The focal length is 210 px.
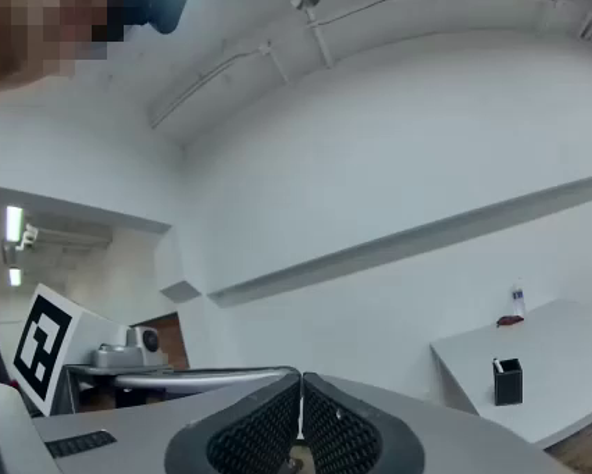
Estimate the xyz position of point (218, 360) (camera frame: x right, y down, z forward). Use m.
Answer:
(-0.544, 0.847, 1.242)

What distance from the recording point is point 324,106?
1.304 metres

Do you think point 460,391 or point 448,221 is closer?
point 460,391

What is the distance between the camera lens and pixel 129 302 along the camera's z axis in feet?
6.000

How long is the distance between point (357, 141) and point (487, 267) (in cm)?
101.5

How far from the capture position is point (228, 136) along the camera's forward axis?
5.156 ft

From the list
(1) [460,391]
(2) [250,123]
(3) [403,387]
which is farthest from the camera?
(2) [250,123]

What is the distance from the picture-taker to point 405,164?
41.39 inches

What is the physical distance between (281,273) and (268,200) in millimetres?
456

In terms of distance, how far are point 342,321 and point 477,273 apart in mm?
817

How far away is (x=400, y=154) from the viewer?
1069 mm

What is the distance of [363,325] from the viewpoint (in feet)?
3.576

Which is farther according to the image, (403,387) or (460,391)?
(403,387)

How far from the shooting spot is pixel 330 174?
1194 millimetres

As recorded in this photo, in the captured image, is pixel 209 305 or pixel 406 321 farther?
pixel 209 305

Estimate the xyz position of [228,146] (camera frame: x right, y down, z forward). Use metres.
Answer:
(-0.509, -0.705, 1.548)

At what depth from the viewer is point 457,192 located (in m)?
0.926

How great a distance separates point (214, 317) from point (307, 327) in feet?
2.239

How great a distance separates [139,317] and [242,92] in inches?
88.82

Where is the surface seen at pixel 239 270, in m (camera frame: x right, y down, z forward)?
(-0.360, 0.208, 1.295)

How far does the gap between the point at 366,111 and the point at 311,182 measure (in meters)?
0.565

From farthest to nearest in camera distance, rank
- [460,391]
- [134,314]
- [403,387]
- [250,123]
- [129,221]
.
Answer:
[134,314] → [250,123] → [129,221] → [403,387] → [460,391]

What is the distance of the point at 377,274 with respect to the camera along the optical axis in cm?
112.1
